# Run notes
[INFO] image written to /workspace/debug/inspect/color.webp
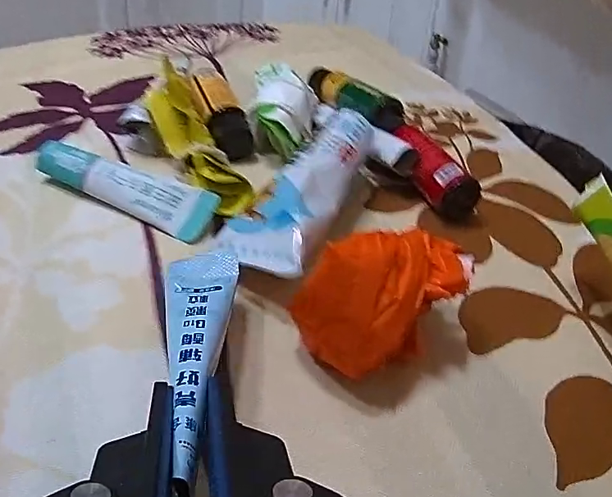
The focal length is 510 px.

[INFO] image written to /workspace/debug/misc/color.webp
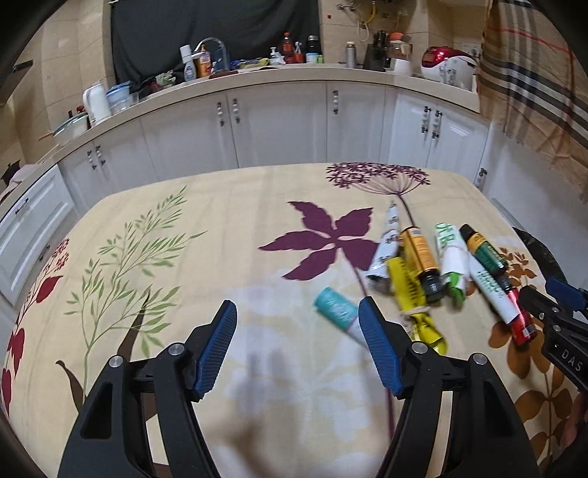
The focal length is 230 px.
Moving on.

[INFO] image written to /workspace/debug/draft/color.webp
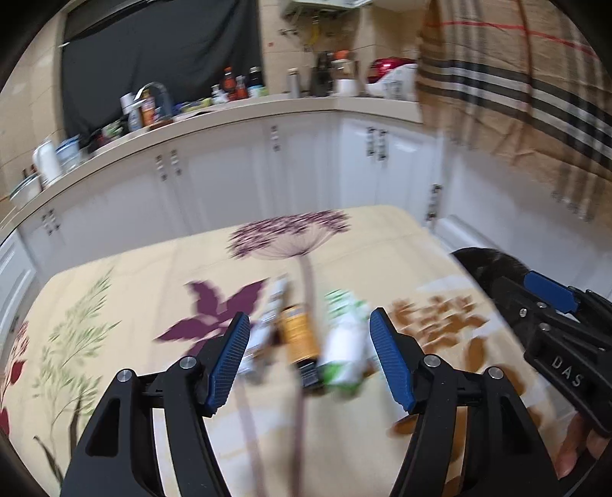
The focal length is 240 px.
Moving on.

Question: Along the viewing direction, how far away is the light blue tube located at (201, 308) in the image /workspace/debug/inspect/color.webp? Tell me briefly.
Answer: About 0.135 m from the camera.

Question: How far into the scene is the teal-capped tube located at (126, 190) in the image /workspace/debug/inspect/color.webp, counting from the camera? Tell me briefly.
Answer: It's 0.199 m away.

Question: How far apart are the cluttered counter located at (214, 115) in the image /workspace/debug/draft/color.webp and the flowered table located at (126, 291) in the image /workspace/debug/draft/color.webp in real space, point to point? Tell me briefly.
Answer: roughly 0.801 m

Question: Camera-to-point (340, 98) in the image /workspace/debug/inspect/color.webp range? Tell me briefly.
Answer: Around 0.292 m.

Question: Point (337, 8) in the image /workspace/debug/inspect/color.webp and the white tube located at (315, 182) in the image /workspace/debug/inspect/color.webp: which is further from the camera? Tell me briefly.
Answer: My answer is point (337, 8) in the image /workspace/debug/inspect/color.webp.

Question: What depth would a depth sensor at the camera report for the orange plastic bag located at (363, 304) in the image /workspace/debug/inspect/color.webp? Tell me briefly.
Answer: I'd say 0.133 m.

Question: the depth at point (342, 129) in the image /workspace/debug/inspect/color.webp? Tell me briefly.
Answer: Somewhere near 0.214 m.

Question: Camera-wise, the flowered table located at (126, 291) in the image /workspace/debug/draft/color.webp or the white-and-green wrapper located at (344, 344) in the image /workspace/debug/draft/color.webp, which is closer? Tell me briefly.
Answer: Closer: the white-and-green wrapper

